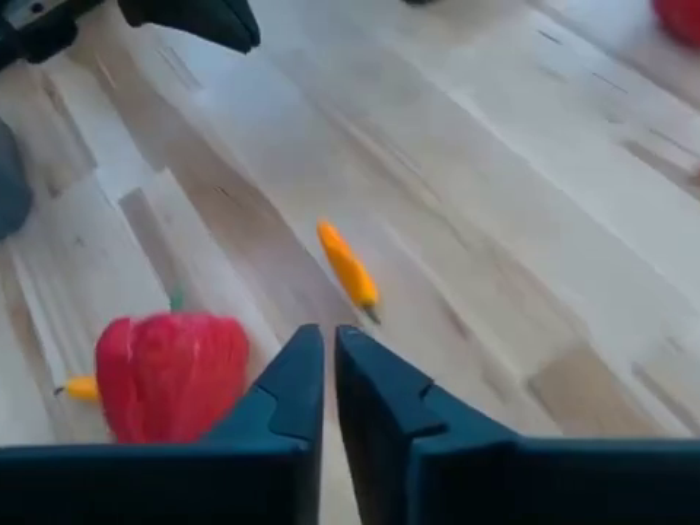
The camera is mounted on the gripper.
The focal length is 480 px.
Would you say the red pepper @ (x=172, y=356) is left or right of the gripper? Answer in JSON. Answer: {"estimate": "left"}
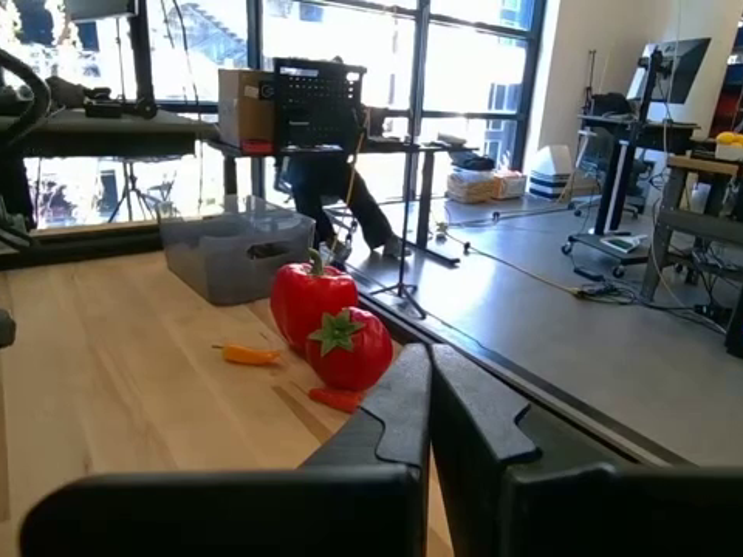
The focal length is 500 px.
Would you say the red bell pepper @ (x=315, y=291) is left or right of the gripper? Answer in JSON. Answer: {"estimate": "left"}
